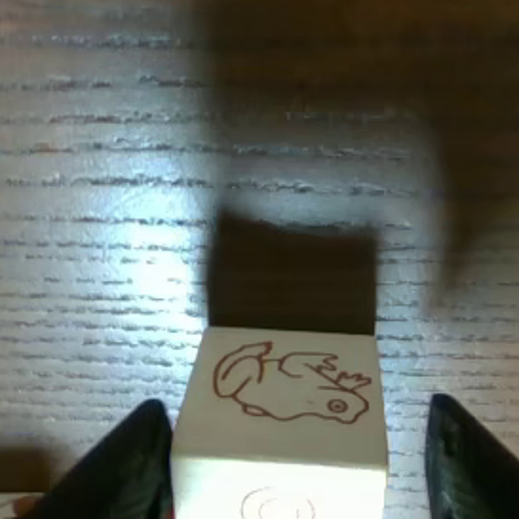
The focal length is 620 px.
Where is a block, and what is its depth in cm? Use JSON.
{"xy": [278, 453], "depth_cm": 8.5}
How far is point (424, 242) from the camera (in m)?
0.101
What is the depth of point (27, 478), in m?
0.132
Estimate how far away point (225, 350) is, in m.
0.104
